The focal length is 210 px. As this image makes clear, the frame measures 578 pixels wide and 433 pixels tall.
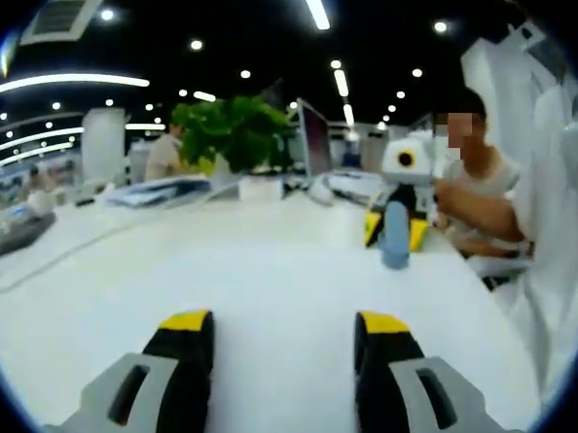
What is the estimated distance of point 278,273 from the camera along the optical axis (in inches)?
7.14

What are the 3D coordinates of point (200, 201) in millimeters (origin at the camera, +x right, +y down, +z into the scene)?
(-209, -35, 463)

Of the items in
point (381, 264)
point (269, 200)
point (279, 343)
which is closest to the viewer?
point (279, 343)

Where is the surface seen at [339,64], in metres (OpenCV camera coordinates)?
(0.942, -2.903, 3.114)

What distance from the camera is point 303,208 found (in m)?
0.406

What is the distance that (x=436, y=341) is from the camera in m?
0.089

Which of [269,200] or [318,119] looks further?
[318,119]

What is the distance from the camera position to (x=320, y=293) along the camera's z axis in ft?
0.503

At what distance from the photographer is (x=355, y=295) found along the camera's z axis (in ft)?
0.486

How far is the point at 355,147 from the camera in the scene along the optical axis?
5.143 meters

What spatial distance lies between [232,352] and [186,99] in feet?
19.290

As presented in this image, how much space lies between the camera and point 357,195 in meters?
0.504

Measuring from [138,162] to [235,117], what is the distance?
1.354 m

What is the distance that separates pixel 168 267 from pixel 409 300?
8.67 inches

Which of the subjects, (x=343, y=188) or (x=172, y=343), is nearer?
(x=172, y=343)

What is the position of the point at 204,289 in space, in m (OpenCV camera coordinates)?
(-0.068, 0.059, 0.152)

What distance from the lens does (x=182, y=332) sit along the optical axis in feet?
0.251

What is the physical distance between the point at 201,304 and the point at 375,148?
18.873ft

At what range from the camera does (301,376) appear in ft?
0.270

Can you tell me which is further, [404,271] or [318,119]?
[318,119]

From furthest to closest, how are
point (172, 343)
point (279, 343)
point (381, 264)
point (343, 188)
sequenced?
point (343, 188)
point (381, 264)
point (279, 343)
point (172, 343)

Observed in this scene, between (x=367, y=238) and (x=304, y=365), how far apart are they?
0.566 ft

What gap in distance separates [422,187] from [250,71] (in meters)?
4.599
